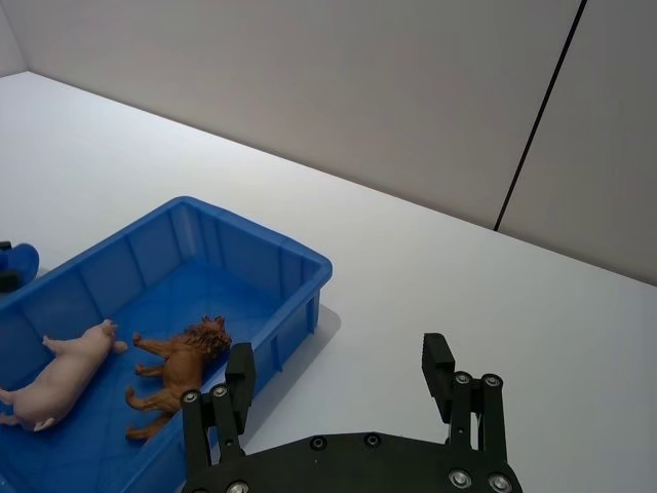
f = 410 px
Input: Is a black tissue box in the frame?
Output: Nope.
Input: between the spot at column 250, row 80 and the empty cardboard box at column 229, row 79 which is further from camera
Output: No empty cardboard box in view.
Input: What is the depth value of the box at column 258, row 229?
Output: 0.356 meters.
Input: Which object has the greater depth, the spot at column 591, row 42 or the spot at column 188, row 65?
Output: The spot at column 188, row 65.
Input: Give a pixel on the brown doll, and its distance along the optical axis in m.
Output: column 180, row 364, 0.299 meters
